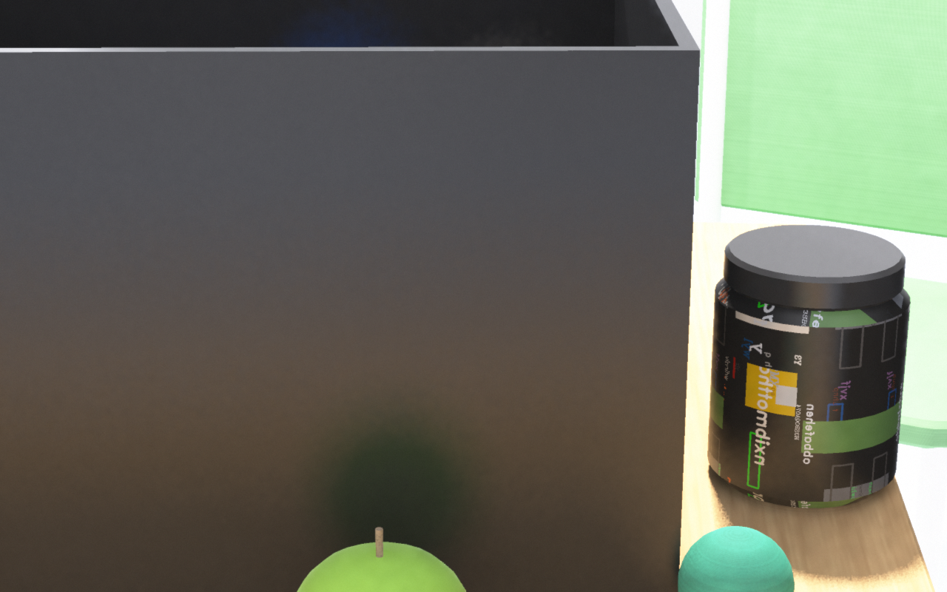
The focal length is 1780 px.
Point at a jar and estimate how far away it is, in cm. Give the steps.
Pixel: (808, 365)
Edge pixels: (795, 506), (818, 225)
Apparent span = √((818 - 795)² + (506 - 225)²) = 282 px
True span ≈ 12.5 cm
Distance = focal length × true span / apparent span = 1780 × 12.5 / 282 = 78.9 cm
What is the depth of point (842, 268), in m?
0.741
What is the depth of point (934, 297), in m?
2.034
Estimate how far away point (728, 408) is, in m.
0.768
